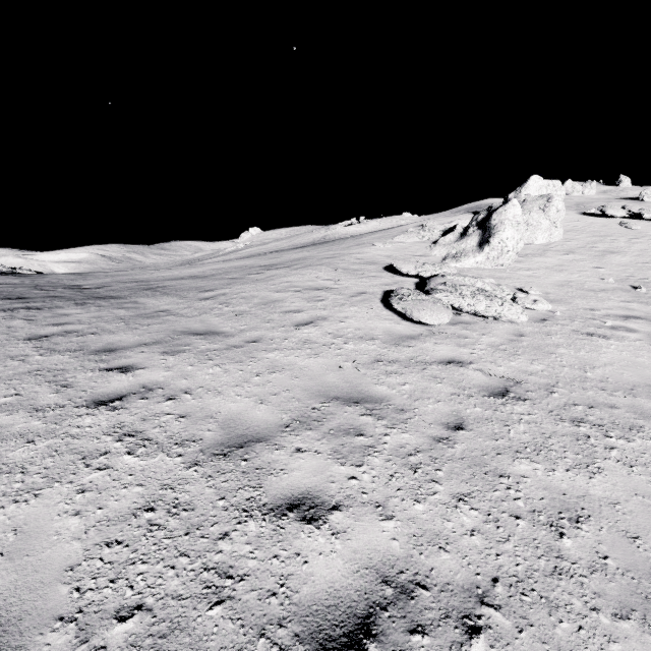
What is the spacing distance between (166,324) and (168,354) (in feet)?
6.98

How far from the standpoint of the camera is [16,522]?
286cm

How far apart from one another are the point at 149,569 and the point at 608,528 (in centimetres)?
397

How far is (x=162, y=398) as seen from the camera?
468 centimetres

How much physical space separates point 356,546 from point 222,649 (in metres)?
1.15

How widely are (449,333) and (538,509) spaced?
4.46 meters

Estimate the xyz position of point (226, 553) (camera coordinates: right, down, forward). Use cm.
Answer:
(-81, 186, 265)

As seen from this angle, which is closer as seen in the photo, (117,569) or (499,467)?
(117,569)

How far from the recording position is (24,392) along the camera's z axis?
15.8 feet

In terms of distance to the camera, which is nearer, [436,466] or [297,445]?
[436,466]

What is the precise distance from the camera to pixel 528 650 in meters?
2.10

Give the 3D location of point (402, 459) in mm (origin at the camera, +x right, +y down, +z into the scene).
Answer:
(872, 1519, 3695)

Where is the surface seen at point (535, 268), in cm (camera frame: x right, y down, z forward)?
(819, -224, 1270)

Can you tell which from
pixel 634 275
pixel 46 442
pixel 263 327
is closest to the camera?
pixel 46 442

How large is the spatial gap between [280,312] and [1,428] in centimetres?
552

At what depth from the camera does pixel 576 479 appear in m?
3.49

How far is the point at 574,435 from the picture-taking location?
4188 mm

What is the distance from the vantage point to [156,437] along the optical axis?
3.91 m

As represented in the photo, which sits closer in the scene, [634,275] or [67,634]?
[67,634]

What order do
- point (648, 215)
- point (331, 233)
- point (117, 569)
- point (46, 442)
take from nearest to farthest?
point (117, 569) < point (46, 442) < point (648, 215) < point (331, 233)

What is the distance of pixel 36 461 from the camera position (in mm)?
3514

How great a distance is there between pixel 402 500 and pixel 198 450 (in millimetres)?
2292

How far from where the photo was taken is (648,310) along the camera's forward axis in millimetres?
9102
